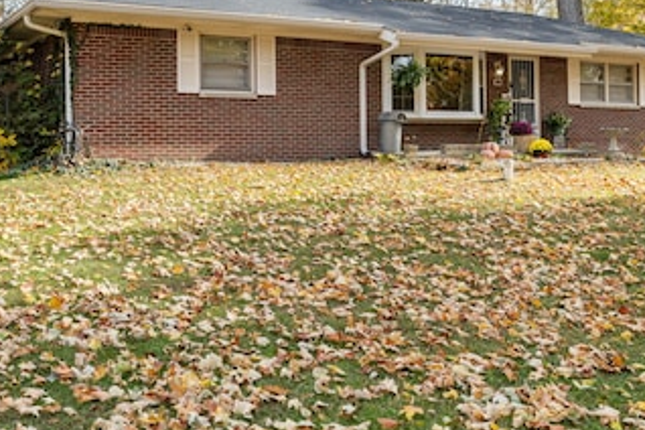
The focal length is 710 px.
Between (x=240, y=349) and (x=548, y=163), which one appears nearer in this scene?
(x=240, y=349)

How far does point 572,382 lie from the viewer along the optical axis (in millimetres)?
4113

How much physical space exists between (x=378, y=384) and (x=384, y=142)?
32.0 ft

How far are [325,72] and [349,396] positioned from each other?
9.84m

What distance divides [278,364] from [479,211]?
14.5ft

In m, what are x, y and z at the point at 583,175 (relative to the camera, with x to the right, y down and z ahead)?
(4.16, -0.65, 11.34)

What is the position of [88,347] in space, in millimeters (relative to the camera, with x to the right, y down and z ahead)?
(-1412, 790, 4343)

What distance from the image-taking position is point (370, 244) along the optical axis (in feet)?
22.0

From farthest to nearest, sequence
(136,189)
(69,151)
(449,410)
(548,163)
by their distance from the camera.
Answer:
(548,163) > (69,151) > (136,189) > (449,410)

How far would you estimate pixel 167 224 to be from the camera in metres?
7.21

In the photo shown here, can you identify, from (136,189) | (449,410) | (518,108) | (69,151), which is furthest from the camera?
(518,108)

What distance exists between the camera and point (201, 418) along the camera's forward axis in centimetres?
354

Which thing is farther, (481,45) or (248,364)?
(481,45)

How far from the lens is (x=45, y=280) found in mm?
5524

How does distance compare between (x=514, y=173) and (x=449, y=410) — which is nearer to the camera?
(x=449, y=410)

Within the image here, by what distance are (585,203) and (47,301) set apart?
6.24 m

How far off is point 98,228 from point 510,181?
5903mm

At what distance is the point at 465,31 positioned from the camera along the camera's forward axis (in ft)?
47.1

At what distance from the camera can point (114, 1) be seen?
1079 cm

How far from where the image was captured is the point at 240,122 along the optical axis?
1235 centimetres

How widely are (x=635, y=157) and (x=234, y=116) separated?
822 centimetres

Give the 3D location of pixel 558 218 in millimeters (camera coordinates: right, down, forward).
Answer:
(2584, 17, 7817)

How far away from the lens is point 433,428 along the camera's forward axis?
3552 mm
